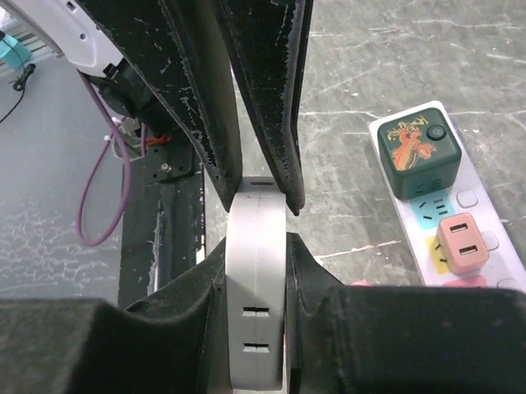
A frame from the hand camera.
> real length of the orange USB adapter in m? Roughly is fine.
About 0.04 m, I think.
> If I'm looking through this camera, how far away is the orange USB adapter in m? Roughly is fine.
That's 0.27 m.
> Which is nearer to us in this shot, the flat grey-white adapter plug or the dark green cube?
The flat grey-white adapter plug is closer to the camera.
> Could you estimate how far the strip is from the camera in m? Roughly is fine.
Roughly 0.30 m.
